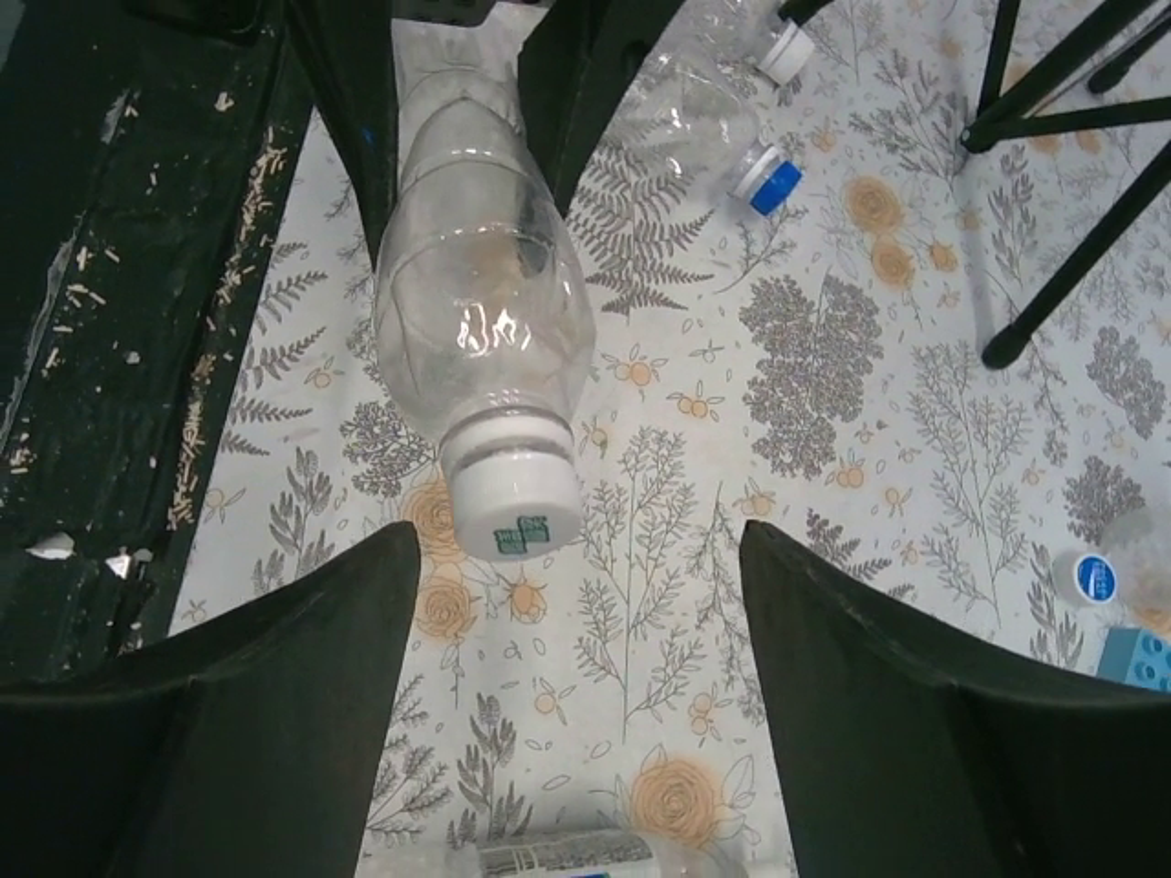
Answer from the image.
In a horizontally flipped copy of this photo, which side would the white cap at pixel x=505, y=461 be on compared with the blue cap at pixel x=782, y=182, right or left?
right

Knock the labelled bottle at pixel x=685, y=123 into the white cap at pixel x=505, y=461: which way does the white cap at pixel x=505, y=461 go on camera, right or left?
left

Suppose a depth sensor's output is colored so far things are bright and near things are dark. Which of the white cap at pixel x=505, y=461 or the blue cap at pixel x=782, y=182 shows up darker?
the white cap

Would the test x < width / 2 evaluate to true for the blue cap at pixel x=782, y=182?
no

